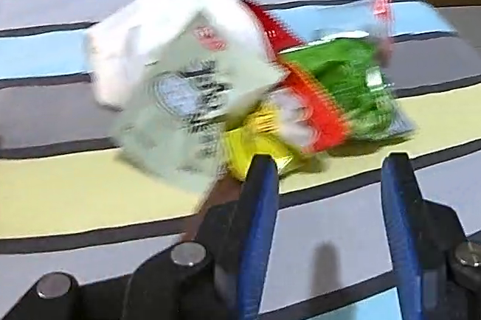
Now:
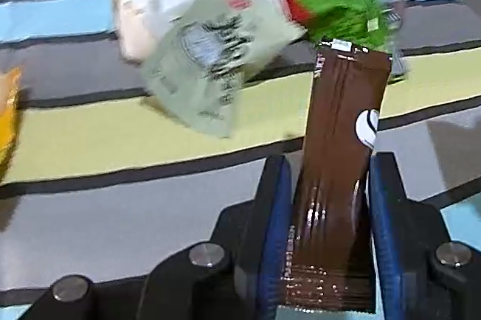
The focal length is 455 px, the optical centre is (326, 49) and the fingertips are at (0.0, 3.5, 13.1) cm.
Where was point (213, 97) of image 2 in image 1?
[191, 151]
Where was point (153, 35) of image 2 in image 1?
[127, 81]
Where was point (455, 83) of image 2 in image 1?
[450, 127]
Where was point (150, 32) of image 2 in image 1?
[123, 77]
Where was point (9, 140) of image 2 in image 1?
out of view
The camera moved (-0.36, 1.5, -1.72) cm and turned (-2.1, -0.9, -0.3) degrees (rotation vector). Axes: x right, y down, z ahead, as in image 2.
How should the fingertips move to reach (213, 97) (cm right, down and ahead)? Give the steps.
In image 1: (191, 151)
Lens distortion: too large to triangulate
Estimated depth ~ 21.7 cm
Right of the camera ~ -5.5 cm
Down from the camera ~ 2.4 cm
From the fingertips = (right, down, depth) - fingertips = (-5.5, 2.4, 21.7) - (0.0, 3.5, 13.1) = (-5.5, -1.1, 8.6) cm
Between the fingers? no
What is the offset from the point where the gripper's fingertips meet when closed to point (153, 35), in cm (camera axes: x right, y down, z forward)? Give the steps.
In image 1: (127, 81)
Lens distortion: too large to triangulate
Estimated depth ~ 22.1 cm
Right of the camera ~ -8.9 cm
Down from the camera ~ -0.7 cm
From the fingertips = (right, down, depth) - fingertips = (-8.9, -0.7, 22.1) - (0.0, 3.5, 13.1) = (-8.9, -4.2, 9.0) cm
Between the fingers? no
